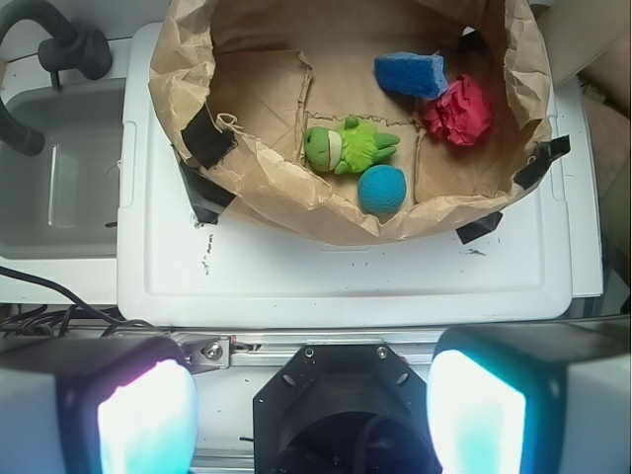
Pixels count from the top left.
To get the brown paper bag at column 267, row 69 to the position of the blue ball at column 382, row 182, move it in camera terms 9.9 centimeters to the right, 11.3 centimeters down and 3.5 centimeters back.
The position of the green plush toy at column 352, row 148, relative to the brown paper bag at column 267, row 69 in the camera's left/right, up/down and forward/back directions, is 7.4 centimeters to the right, 8.5 centimeters down and 3.3 centimeters back.
